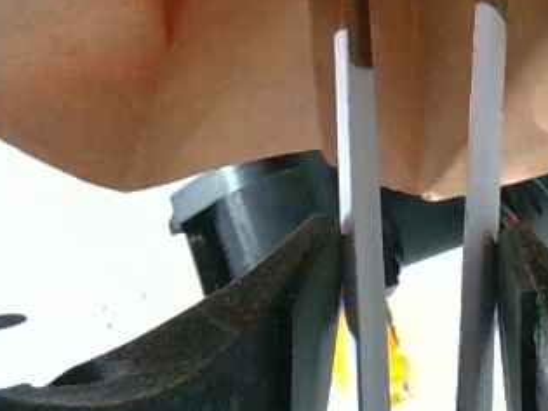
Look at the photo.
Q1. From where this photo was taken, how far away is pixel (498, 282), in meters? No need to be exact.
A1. 0.13 m or so.

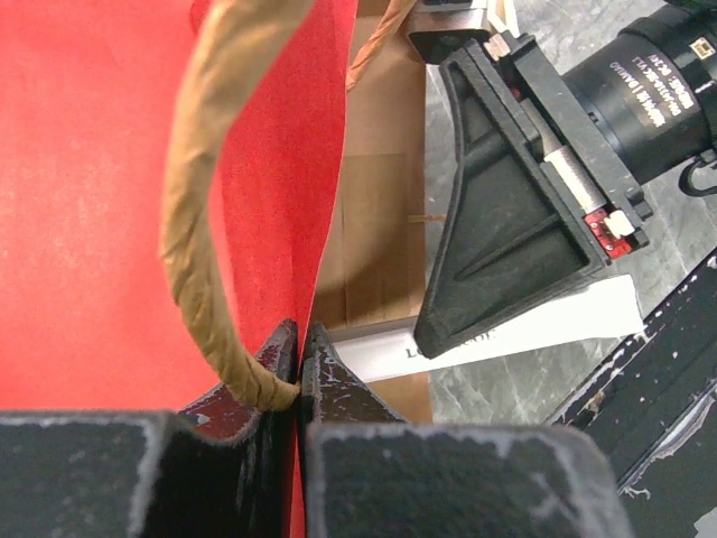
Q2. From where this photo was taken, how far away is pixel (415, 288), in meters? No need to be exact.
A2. 0.31 m or so.

